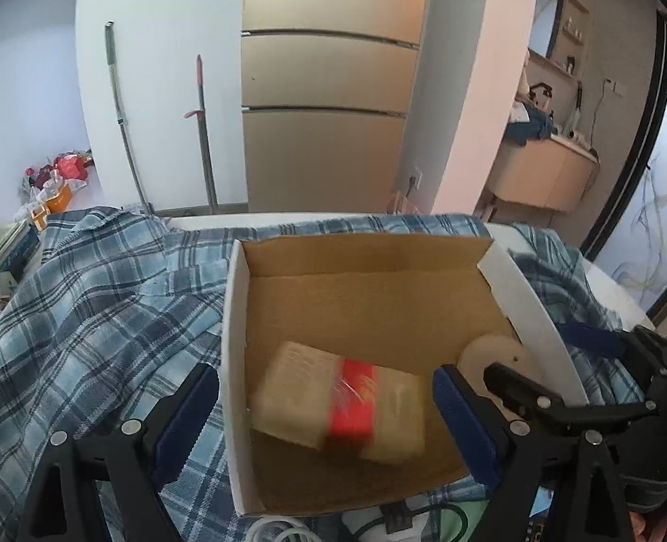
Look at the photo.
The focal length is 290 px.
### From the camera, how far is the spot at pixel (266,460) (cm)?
That's 13.8 cm.

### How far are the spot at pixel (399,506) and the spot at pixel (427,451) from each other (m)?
My estimate is 0.047 m.

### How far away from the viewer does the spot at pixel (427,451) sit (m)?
The depth is 0.149 m.

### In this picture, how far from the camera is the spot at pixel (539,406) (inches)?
3.8 in.

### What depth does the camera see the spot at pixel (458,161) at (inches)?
Approximately 41.9 in.

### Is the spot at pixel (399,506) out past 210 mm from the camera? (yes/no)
No.

